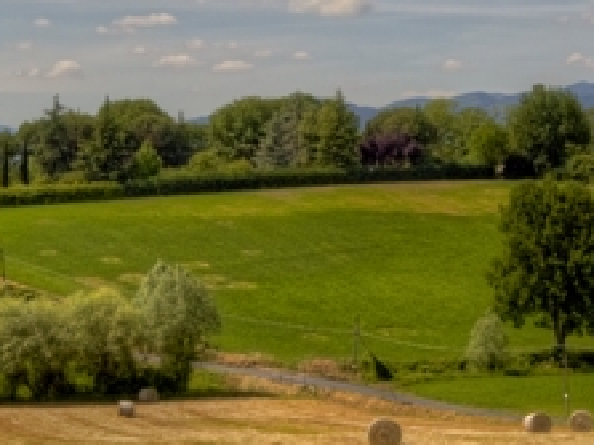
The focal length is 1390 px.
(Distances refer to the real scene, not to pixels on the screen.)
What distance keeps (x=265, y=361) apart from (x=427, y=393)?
29.1 ft

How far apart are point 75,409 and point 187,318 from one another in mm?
7763

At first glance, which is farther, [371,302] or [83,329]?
[371,302]

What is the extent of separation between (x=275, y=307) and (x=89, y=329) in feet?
76.7

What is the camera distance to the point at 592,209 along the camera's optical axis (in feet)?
227

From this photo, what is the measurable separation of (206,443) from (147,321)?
19018mm

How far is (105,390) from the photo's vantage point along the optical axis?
5537cm

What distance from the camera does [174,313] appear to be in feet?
186

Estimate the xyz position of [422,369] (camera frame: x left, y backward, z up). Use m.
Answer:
(-5.62, -62.46, -6.61)

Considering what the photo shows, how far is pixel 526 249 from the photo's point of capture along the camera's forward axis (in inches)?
2672

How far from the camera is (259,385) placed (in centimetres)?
5710

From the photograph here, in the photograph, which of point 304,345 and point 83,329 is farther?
point 304,345

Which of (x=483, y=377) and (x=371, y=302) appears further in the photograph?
(x=371, y=302)

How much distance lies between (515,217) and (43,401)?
26913mm

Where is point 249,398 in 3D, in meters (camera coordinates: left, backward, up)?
(1.89, -54.31, -6.91)

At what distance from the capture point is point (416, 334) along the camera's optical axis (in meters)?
71.4

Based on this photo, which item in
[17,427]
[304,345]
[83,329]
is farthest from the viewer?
[304,345]

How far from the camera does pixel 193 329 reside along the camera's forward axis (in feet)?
188

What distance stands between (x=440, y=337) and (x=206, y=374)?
1626cm

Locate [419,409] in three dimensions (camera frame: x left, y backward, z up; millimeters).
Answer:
(-4454, -50545, -6803)

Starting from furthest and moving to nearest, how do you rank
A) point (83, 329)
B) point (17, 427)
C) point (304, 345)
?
point (304, 345) > point (83, 329) > point (17, 427)

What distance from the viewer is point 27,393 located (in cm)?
5508

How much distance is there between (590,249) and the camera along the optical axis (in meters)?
67.4
